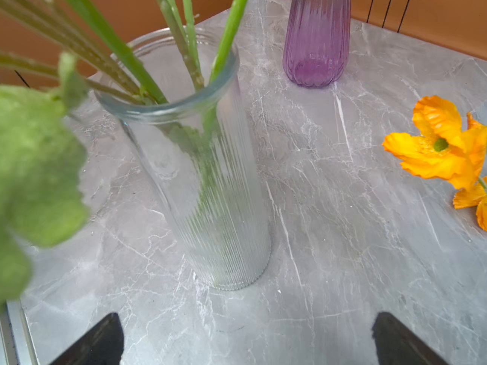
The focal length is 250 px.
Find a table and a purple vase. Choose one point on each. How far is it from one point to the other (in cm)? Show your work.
Table: at (345, 254), depth ≈ 26.1 cm
Purple vase: at (317, 20), depth ≈ 36.2 cm
Offset across the image ≈ 28.5 cm
Depth offset = 36.2 - 26.1 = 10.1 cm
Straight-line distance = sqrt(offset across the image^2 + depth offset^2) = sqrt(28.5^2 + 10.1^2) = 30.2 cm
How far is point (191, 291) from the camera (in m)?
0.255
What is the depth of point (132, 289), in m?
0.261
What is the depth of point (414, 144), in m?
0.187
